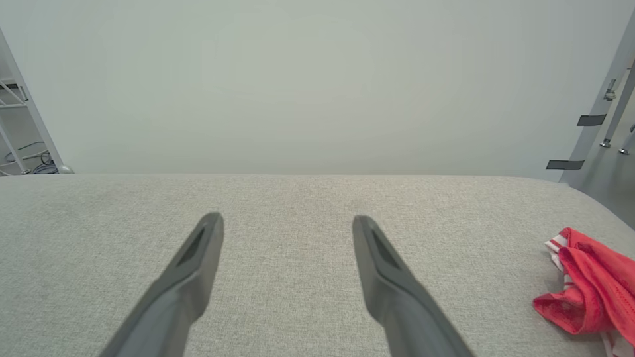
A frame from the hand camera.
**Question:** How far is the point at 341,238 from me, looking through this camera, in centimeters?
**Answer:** approximately 36.3 cm

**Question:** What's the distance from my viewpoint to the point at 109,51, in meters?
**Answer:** approximately 0.625 m

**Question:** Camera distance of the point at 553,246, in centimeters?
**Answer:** approximately 34.7 cm

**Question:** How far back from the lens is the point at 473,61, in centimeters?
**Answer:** approximately 60.3 cm

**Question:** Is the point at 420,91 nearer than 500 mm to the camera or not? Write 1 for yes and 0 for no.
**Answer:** 0

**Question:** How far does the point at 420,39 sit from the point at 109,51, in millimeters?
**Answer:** approximately 599 mm

